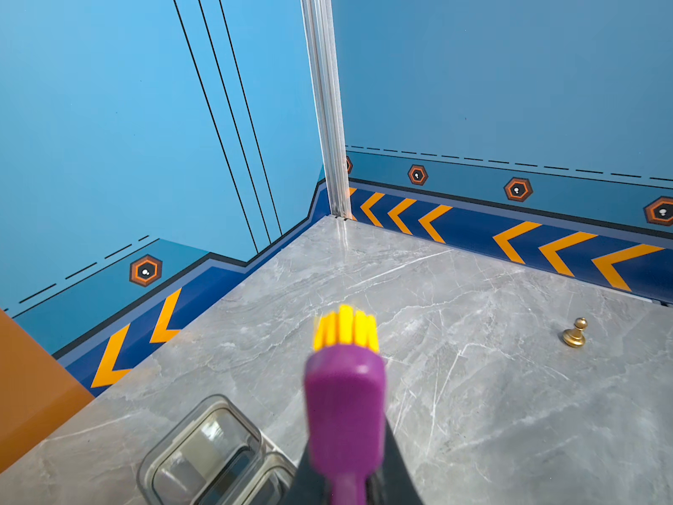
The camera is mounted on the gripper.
**Question:** What's the camera depth reading for the point at (579, 191)? Reply in plain English.
**Answer:** 17.7 inches, roughly.

**Question:** Where along the depth axis is the point at (544, 44), counting from the camera? Reply in plain English.
**Answer:** Its depth is about 15.3 inches.

**Question:** how much behind the point at (93, 340) is the point at (505, 192)
Reply in plain English.
**Answer:** Estimated 4.1 inches.

**Question:** What's the camera's distance to the point at (24, 480)? Reply in plain English.
**Answer:** The point at (24, 480) sits about 13.6 inches away.

**Question:** how far away is the point at (145, 371) from the camera in this shot
Reply in plain English.
**Answer:** Roughly 17.3 inches from the viewpoint.

